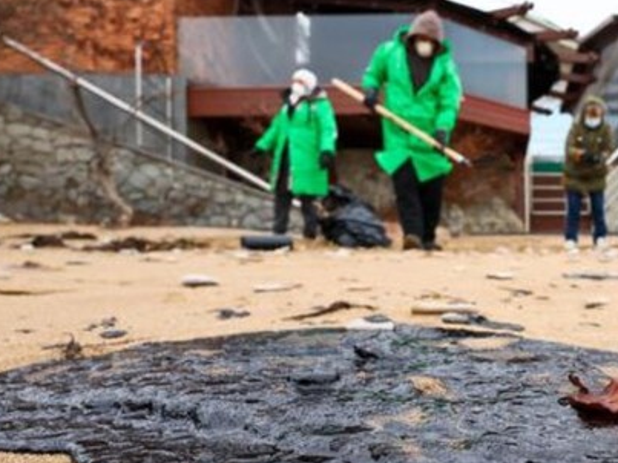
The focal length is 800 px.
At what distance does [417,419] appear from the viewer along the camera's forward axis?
123 cm

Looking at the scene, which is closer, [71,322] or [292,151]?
[71,322]

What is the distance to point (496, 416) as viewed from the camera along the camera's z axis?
124 centimetres

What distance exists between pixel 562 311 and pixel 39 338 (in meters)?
1.59

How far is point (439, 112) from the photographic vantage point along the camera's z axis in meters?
6.26

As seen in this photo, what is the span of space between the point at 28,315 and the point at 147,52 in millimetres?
10345

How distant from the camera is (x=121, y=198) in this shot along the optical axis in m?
11.2

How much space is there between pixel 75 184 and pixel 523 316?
9538 millimetres

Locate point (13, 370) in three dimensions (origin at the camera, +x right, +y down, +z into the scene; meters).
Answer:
(-0.60, 0.29, 1.76)

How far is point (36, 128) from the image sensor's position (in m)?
11.4

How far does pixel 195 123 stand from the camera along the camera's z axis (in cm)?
1270

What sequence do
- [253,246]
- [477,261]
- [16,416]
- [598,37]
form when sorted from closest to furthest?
[16,416] < [477,261] < [253,246] < [598,37]

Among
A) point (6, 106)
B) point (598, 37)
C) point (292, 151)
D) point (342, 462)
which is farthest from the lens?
point (598, 37)

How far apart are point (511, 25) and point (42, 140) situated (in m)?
9.90

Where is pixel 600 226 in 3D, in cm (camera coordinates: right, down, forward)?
(277, -6, 734)

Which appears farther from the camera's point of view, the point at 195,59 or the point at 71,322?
the point at 195,59

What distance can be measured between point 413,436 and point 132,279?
2790 millimetres

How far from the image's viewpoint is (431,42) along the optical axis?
622cm

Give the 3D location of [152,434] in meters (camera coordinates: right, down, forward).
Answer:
(-0.23, 0.30, 1.24)

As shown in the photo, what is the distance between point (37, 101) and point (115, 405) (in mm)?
11735

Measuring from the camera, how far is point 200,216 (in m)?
11.1

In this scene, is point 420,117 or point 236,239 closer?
point 420,117

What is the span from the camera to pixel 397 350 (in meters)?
1.80
